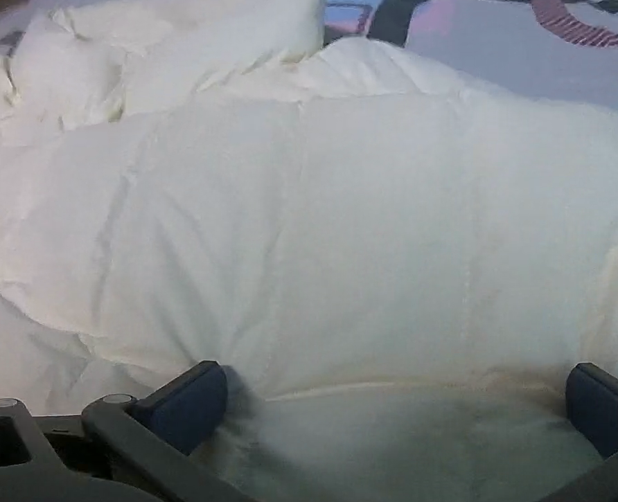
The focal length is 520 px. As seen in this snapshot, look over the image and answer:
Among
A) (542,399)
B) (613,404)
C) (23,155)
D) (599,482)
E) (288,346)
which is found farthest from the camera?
(23,155)

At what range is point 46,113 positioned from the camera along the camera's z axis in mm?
258

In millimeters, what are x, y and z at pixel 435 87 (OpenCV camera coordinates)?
(53, -71, 211)

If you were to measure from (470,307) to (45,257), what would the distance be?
0.16 meters

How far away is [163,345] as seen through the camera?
0.509ft

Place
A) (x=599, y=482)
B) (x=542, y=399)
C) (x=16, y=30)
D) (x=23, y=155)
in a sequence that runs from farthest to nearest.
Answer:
1. (x=16, y=30)
2. (x=23, y=155)
3. (x=542, y=399)
4. (x=599, y=482)

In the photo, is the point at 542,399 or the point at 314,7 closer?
the point at 542,399

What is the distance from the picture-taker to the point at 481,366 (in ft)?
0.43

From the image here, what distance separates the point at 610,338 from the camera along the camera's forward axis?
125 mm

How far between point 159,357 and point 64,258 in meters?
0.06

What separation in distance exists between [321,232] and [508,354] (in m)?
0.07

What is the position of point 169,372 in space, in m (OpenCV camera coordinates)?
(-0.043, 0.036, 0.150)

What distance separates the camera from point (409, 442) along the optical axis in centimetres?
12.5

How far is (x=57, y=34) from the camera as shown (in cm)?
28.0

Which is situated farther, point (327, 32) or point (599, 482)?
point (327, 32)

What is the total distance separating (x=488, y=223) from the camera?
15.0 cm

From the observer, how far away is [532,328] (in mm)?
132

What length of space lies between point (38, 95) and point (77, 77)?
0.03 m

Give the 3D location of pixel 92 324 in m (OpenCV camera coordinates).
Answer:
(-0.076, 0.025, 0.167)

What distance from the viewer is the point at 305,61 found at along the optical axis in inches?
8.86

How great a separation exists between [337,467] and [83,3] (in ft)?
1.63

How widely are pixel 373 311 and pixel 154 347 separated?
0.226 ft

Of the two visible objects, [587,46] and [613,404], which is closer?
[613,404]
